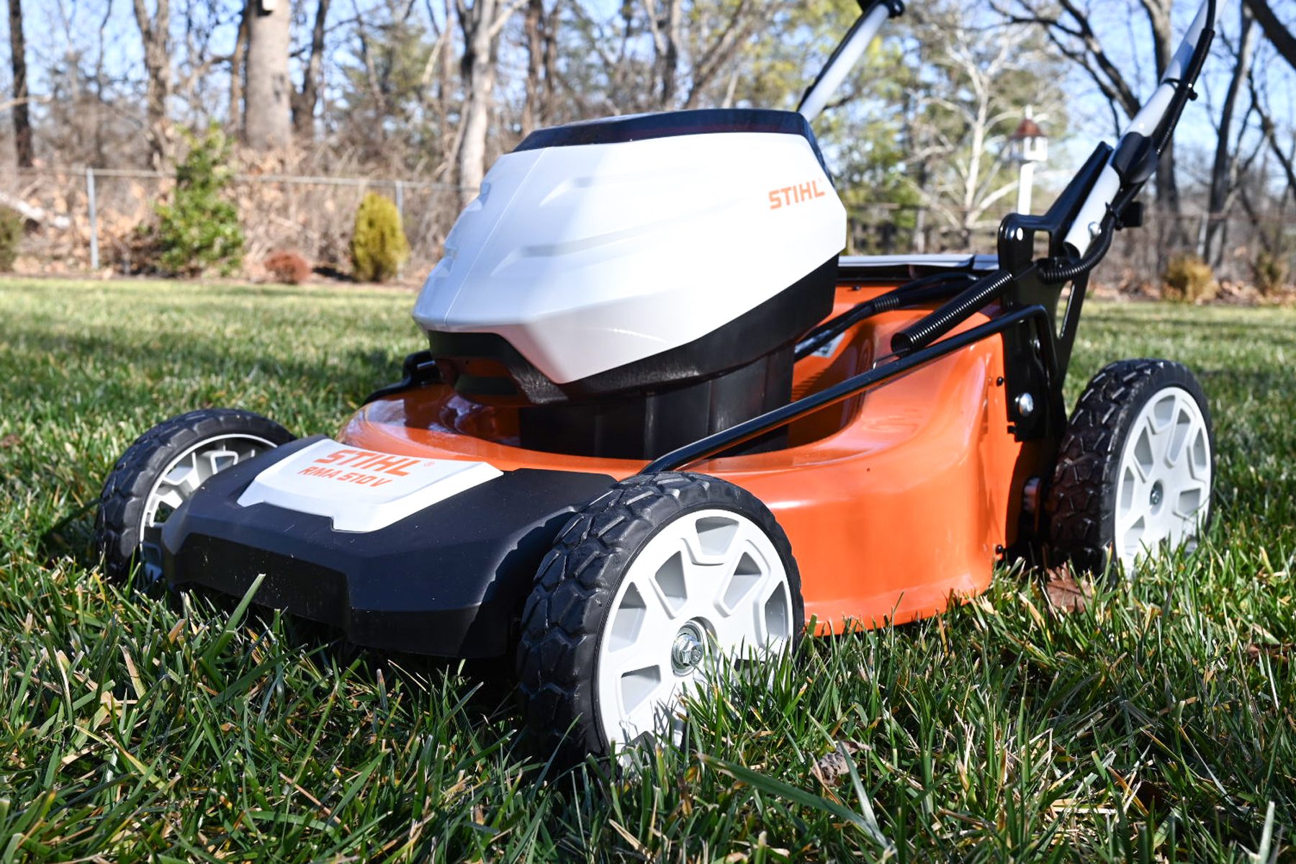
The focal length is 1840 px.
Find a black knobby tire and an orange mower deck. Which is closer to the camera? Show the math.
Black knobby tire: pixel (595, 591), depth: about 125.5 cm
Orange mower deck: pixel (831, 482), depth: about 149.7 cm
Depths: 125.5 < 149.7
Closer: black knobby tire
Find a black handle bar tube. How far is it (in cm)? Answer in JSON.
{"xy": [839, 392], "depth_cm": 153.5}
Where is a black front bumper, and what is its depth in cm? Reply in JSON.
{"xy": [388, 567], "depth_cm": 133.8}
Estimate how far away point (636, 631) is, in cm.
130.1
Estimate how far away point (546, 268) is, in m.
1.48
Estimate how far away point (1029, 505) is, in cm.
173.7
